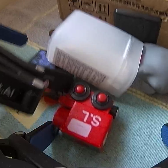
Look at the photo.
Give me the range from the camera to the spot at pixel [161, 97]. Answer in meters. I'd say 0.166 meters.
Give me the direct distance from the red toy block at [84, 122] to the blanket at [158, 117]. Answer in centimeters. Close to 7.8 centimeters.
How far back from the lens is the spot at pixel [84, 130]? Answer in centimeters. About 12.6 centimeters from the camera.
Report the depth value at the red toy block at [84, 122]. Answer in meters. 0.130 meters from the camera.
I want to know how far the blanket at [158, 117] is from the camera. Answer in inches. It's roughly 6.0 inches from the lens.
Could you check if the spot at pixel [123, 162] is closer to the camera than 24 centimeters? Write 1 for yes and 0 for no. 1
